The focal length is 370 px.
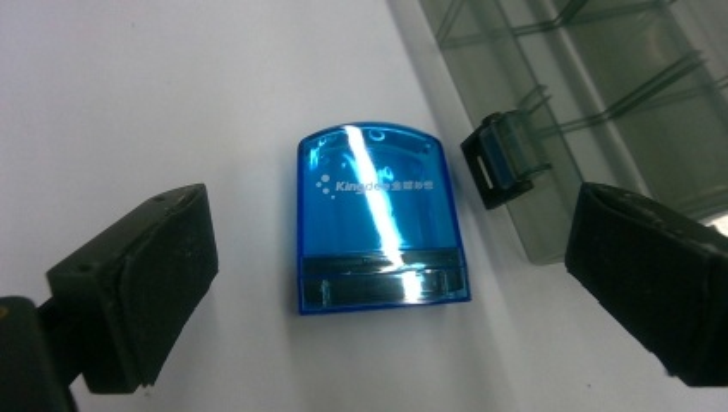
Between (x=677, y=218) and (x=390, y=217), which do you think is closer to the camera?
(x=677, y=218)

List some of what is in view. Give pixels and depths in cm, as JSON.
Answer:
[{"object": "case", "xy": [380, 220], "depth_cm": 11.2}]

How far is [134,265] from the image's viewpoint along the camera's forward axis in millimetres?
61

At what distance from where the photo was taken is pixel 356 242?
0.359ft

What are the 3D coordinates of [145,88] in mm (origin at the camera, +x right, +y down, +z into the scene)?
(-78, -42, 132)

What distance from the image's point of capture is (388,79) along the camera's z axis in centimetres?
14.8

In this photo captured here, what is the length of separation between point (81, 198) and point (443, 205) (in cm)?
11.5

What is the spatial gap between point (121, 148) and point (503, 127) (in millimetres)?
125

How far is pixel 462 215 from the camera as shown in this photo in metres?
0.14

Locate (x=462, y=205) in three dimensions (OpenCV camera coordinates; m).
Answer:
(0.037, 0.000, 0.137)

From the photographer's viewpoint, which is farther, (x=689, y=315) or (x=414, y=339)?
(x=414, y=339)

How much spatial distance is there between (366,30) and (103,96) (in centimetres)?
10.1

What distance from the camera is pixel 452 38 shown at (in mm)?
141

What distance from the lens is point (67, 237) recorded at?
11.4cm

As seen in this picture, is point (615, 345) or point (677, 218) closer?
point (677, 218)

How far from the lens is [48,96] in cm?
12.6

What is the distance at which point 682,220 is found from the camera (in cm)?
6.8

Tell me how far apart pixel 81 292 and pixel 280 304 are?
0.07m
